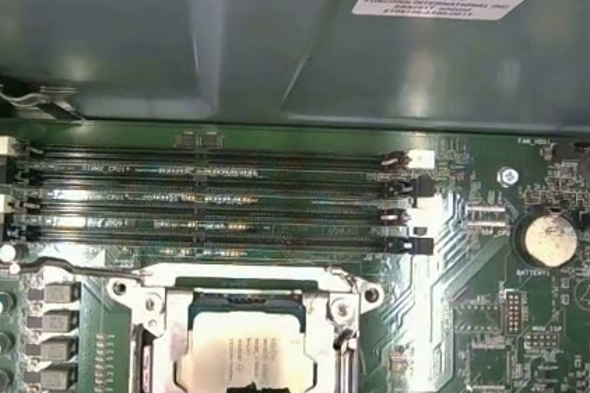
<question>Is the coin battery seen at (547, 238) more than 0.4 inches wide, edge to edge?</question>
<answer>yes</answer>
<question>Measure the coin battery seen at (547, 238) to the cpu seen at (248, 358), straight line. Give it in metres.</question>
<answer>I get 0.12 metres.</answer>
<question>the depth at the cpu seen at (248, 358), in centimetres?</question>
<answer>20 centimetres, roughly.</answer>
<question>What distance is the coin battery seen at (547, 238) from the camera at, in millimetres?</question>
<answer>207 millimetres from the camera.</answer>
